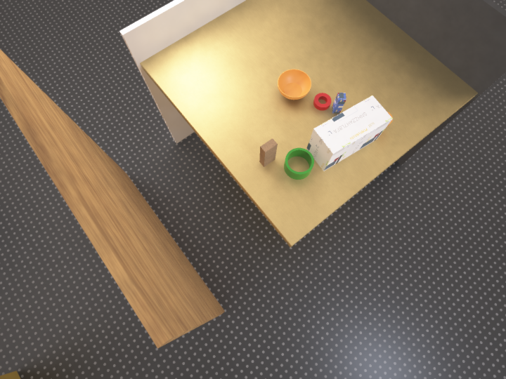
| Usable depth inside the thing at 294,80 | 4.1 centimetres |
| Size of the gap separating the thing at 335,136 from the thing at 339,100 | 5.0 centimetres |
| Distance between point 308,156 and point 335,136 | 11.9 centimetres |
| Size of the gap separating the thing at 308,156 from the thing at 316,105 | 18.7 centimetres |
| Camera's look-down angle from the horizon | 71 degrees |
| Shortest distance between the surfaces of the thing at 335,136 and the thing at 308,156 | 1.7 centimetres |
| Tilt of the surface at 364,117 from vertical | 90 degrees |
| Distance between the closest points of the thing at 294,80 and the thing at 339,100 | 9.2 centimetres |
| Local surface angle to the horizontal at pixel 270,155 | 90 degrees |
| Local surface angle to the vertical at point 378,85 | 90 degrees |
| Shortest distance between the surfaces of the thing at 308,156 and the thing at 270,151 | 3.2 centimetres |
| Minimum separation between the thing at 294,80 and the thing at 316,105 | 2.8 centimetres |
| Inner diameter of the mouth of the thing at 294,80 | 11.3 centimetres |
